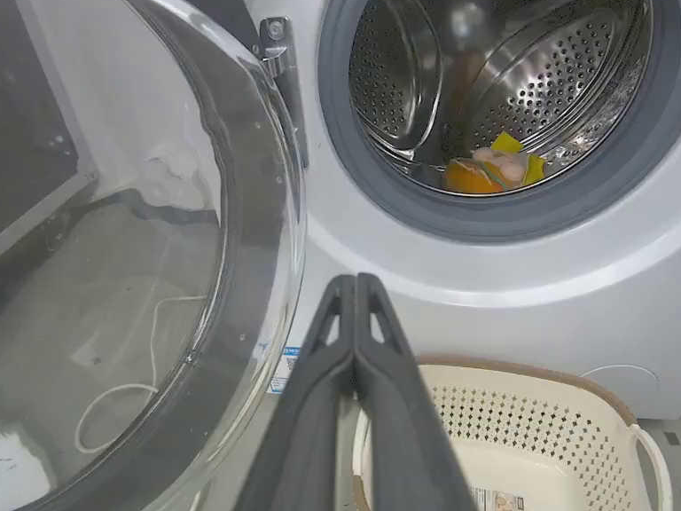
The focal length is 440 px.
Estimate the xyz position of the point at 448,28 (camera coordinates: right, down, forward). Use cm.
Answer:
(17.5, -36.8, 69.4)

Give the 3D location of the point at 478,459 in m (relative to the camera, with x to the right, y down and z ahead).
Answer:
(0.192, 0.285, 0.588)

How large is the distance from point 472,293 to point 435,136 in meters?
0.400

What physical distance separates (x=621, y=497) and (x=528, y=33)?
663 mm

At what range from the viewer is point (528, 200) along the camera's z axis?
479 millimetres

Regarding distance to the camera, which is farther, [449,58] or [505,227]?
[449,58]

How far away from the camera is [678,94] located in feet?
1.167

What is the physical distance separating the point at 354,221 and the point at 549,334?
276 mm

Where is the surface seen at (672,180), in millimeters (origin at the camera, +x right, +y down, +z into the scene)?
(324, -73, 401)

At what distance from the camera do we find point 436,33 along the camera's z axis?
2.297ft

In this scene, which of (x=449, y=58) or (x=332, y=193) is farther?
(x=449, y=58)

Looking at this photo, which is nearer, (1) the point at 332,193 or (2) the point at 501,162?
(1) the point at 332,193

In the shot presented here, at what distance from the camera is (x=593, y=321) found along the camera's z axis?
0.495 meters

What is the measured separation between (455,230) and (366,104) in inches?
15.44

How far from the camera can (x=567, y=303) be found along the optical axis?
19.11 inches

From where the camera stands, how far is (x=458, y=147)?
80.9 cm

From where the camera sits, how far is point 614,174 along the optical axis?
409 mm

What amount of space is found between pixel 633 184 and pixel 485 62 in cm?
39.7

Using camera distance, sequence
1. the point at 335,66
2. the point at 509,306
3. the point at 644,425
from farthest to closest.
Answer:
the point at 644,425 → the point at 509,306 → the point at 335,66

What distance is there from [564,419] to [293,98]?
1.666 feet

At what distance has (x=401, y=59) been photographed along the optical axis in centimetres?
73.5

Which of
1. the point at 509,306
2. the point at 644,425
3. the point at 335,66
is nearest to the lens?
the point at 335,66

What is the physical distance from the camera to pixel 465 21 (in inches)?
26.96
